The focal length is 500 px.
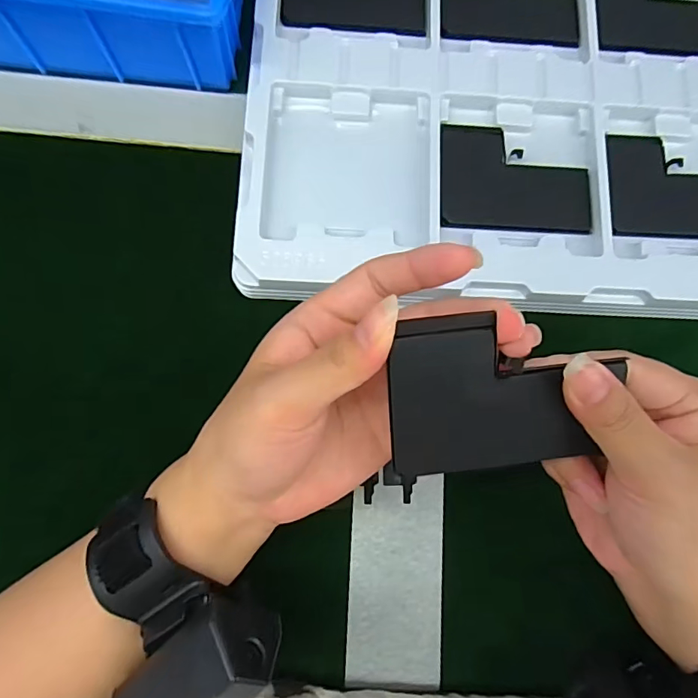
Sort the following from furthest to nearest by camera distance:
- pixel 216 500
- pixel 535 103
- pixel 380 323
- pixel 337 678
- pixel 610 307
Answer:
pixel 535 103
pixel 610 307
pixel 337 678
pixel 216 500
pixel 380 323

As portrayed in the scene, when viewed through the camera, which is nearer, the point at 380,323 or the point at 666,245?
the point at 380,323

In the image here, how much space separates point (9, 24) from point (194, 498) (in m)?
0.300

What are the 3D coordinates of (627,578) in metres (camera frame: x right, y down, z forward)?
(0.123, 0.101, 0.207)

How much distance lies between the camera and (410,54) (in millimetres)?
317

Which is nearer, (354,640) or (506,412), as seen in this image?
(506,412)

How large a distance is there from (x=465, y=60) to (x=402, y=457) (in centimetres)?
25.9

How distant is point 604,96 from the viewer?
12.21 inches

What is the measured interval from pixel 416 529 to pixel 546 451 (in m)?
0.109

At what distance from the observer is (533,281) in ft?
0.917

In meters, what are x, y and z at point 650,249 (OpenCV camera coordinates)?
(0.178, -0.058, 0.288)

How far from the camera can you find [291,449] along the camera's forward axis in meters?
0.183

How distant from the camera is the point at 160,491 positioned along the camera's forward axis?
21.5 centimetres

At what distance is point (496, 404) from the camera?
0.183 m

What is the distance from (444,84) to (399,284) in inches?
7.46

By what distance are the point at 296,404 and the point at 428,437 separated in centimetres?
5.3

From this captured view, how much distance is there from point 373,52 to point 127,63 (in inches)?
5.98

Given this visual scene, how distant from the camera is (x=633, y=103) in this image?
0.310 metres

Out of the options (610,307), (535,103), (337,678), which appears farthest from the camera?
(535,103)

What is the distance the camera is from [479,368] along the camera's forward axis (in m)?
0.178

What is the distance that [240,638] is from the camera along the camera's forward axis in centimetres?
18.3

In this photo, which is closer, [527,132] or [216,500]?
[216,500]

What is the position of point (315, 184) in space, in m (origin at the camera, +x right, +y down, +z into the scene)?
(-0.019, -0.098, 0.305)
